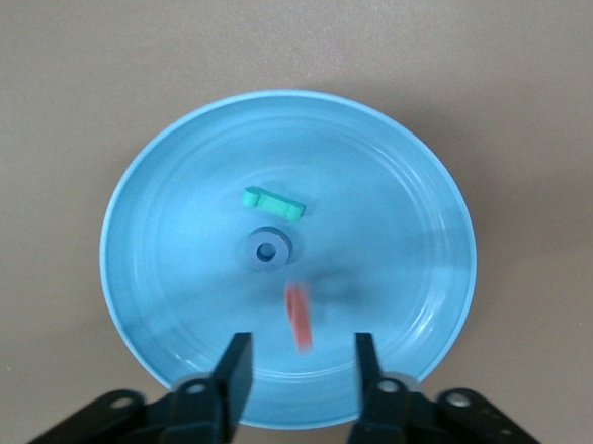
Q1. Compute the x-y correction (tool frame, no approach) needed to point the gripper at the blue plate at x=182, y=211. Measure in centimeters.
A1. 6.8 centimeters to the left, 5.4 centimeters up

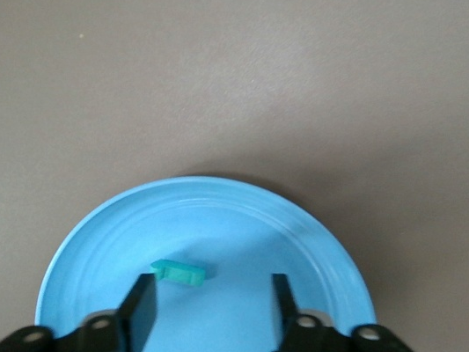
Q2. Compute the x-y correction (tool frame, no approach) needed to point the gripper at the blue plate at x=319, y=241. Measure in centimeters.
A2. 5.7 centimeters to the right, 1.6 centimeters up

